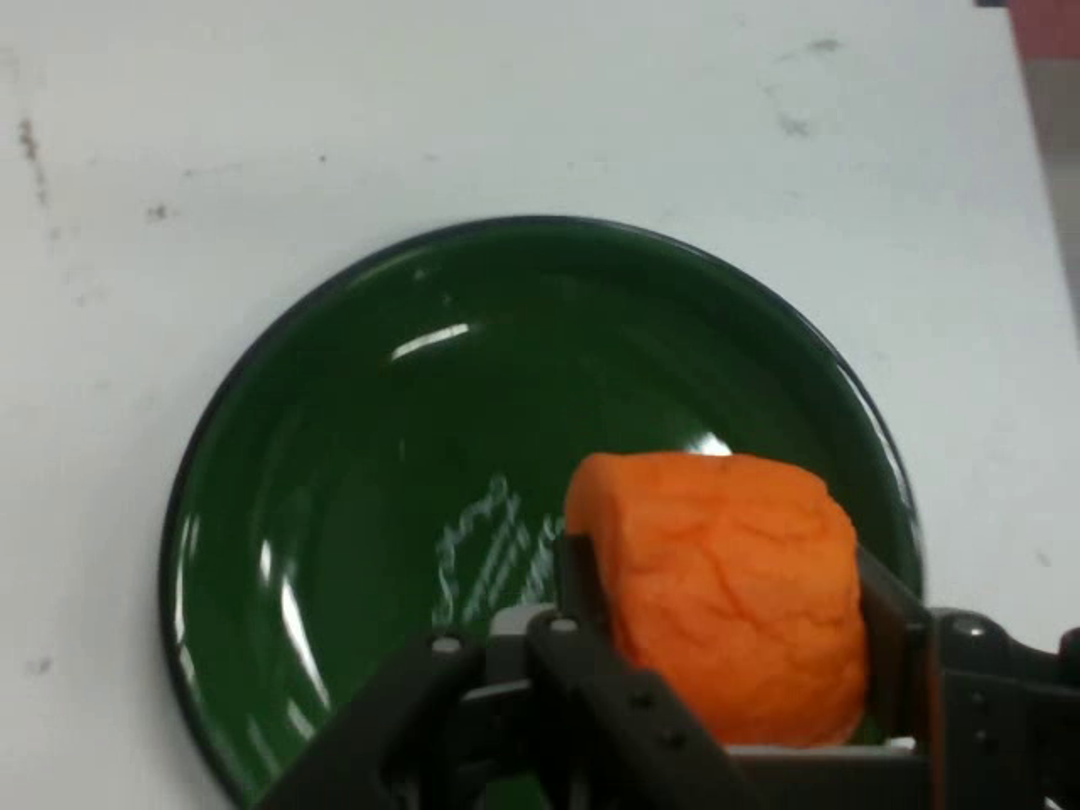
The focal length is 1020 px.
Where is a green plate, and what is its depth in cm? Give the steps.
Pixel: (380, 459)
Edge pixels: (161, 575), (840, 358)
Size in pixels = sqrt((840 - 161)**2 + (575 - 358)**2) = 713 px
True size ~ 21.3 cm
Distance from the camera = focal length * true size / size in pixels = 1020 * 21.3 / 713 = 30.5 cm
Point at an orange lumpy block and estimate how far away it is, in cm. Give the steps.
Pixel: (726, 552)
Edge pixels: (608, 599), (858, 599)
Size in pixels = 858 - 608 = 250 px
True size ~ 3.8 cm
Distance from the camera = focal length * true size / size in pixels = 1020 * 3.8 / 250 = 15.5 cm
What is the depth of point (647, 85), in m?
0.398
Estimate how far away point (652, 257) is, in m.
0.338
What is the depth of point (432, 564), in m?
0.326
